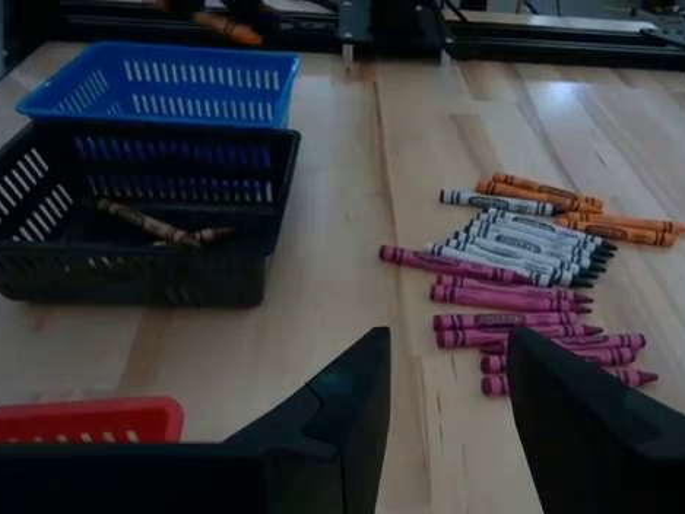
**If the gripper stays where it is, which is farther from its fingertips, the crayon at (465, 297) or the blue basket at (170, 85)?**
The blue basket.

**To reach the black basket at (21, 228), which way would the blue basket at (170, 85) need to slide across the image, right or left?**
Left.

**Can you tell whether the black basket at (21, 228) is farther from the camera or closer to it than the blue basket at (170, 85)?**
Closer.

**The black basket at (21, 228) remains still. In the picture, must the blue basket at (170, 85) travel down or up to get to it?**
Down.

